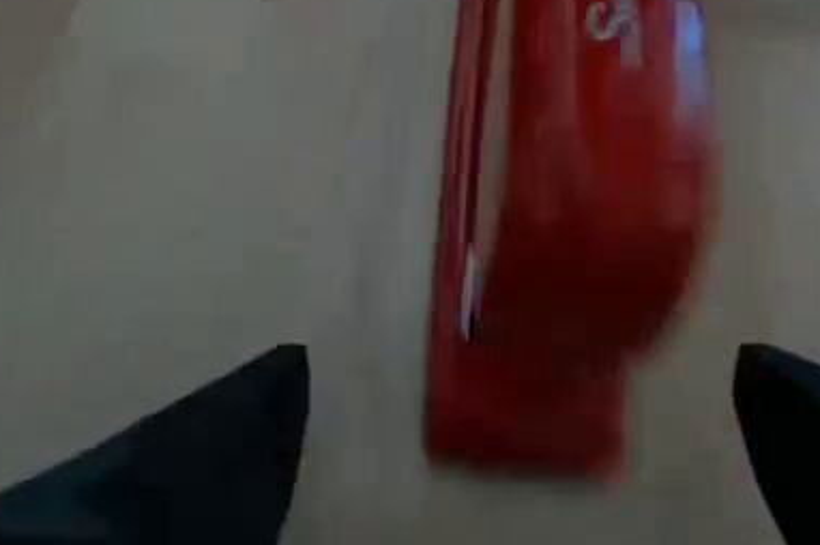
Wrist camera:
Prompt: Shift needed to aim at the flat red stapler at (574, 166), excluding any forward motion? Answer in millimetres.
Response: 5 to the right, 35 up

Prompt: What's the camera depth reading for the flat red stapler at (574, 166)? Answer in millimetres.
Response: 87

